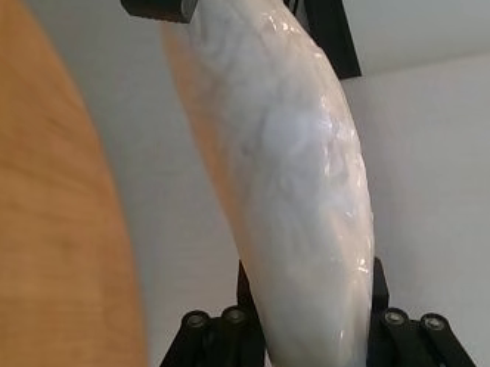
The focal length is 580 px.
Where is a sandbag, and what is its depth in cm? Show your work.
Pixel: (294, 164)
Endpoints: (217, 191), (358, 143)
Apparent size = √((358 − 217)² + (191 − 143)²) = 149 px
Actual size ≈ 4.0 cm
Depth = focal length × actual size ÷ apparent size = 580 × 4.0 ÷ 149 = 15.6 cm
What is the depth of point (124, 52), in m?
0.854
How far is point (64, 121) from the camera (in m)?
0.519
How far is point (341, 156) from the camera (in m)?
0.154
